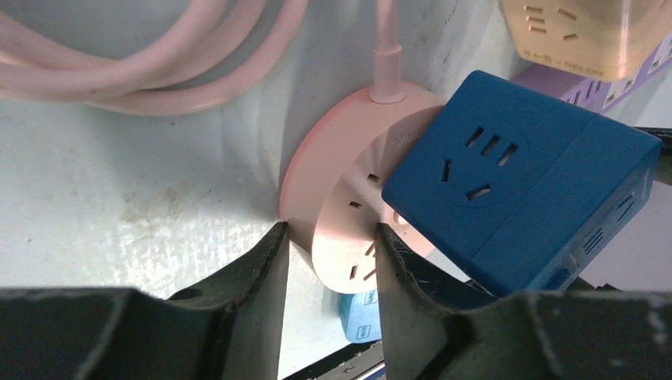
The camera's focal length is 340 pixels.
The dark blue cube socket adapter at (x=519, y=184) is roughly 7.1 cm across.
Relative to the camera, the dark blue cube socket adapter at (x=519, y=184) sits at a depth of 10.3 cm.
